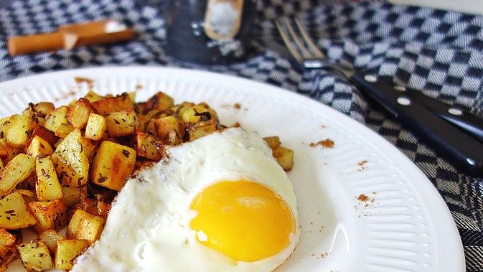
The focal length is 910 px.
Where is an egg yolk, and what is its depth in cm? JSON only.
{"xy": [242, 219], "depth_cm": 39.9}
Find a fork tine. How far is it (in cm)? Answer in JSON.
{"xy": [289, 38], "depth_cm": 58.7}
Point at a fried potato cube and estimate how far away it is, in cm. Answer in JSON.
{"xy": [7, 212], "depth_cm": 40.2}
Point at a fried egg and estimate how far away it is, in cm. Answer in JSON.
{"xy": [186, 233], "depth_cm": 39.8}
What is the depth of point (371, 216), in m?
0.414
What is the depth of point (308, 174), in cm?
45.0
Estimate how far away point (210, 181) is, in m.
0.413
